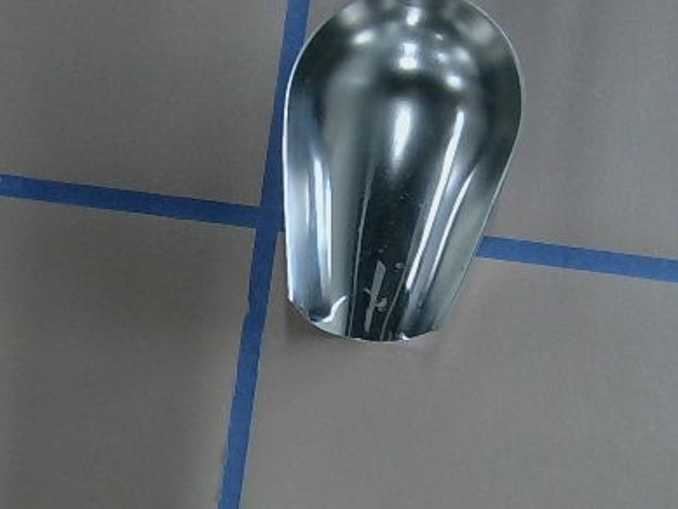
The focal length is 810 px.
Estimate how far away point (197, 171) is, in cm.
37.2
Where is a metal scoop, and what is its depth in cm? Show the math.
Location: (403, 100)
Endpoints: (287, 108), (518, 129)
Apparent span = sqrt((518 - 287)**2 + (129 - 108)**2) = 232 px
Real span ~ 9.6 cm
Depth = focal length * real span / apparent span = 810 * 9.6 / 232 = 33.5 cm
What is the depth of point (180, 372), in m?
0.371
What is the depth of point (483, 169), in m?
0.335
